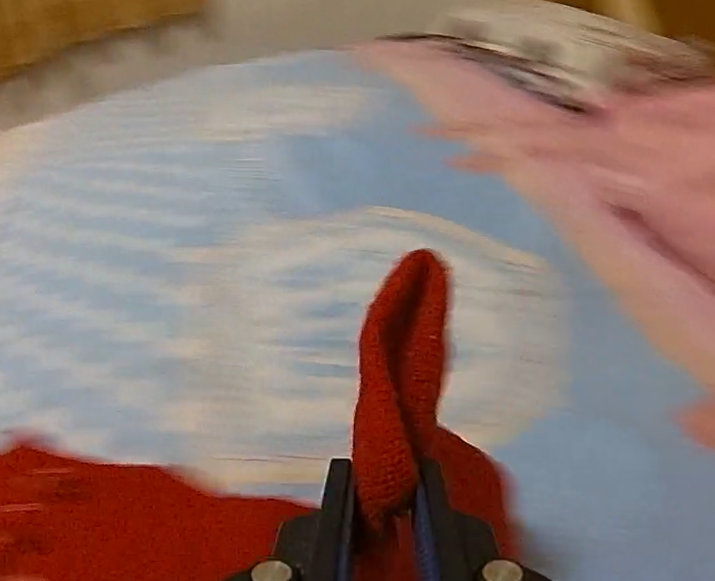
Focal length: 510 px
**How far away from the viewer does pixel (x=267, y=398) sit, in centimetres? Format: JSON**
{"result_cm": 40}

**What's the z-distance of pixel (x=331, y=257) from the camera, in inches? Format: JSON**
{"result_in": 21}

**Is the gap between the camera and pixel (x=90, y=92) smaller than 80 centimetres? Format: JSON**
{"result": false}

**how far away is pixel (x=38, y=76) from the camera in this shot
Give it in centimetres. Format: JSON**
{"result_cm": 173}

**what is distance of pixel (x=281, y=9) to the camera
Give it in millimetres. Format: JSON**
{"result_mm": 1892}

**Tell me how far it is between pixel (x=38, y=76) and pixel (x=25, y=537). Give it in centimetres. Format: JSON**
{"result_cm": 212}

